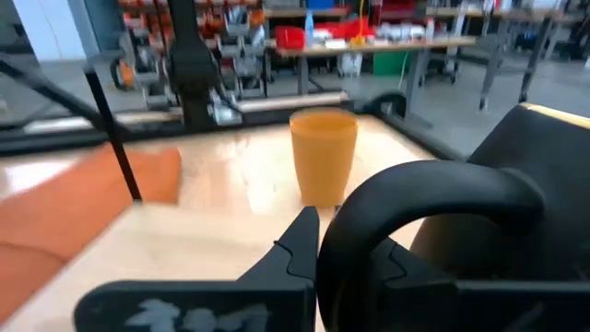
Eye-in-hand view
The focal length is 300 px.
In the comparison between the surface at (x=118, y=225) and the surface at (x=5, y=203), the closer to the camera is the surface at (x=118, y=225).
The z-distance from the camera to the surface at (x=22, y=231) is 12.7 inches.
Looking through the camera, the surface at (x=178, y=71) is about 19.6 inches away.
